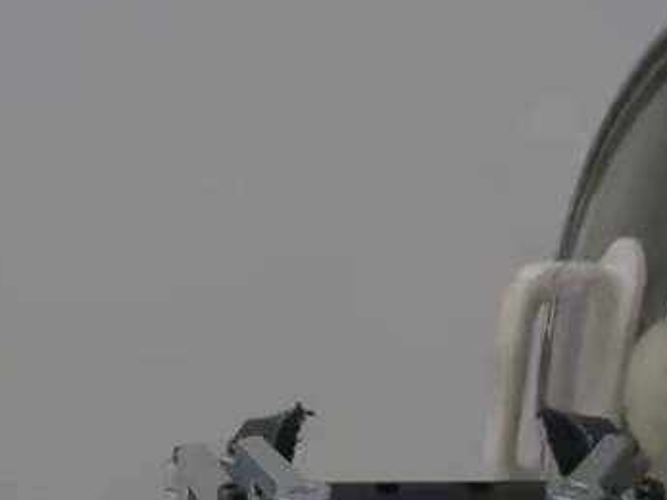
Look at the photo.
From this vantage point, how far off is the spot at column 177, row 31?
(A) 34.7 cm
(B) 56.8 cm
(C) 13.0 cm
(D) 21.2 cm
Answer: B
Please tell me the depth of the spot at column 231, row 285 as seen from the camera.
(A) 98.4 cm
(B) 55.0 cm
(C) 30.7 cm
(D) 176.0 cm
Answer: B
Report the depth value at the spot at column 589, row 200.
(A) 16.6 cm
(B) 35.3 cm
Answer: B
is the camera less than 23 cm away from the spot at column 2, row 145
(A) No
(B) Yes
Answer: A
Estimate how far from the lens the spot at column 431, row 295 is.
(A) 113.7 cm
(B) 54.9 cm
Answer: B
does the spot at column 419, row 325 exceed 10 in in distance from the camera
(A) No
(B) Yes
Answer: B
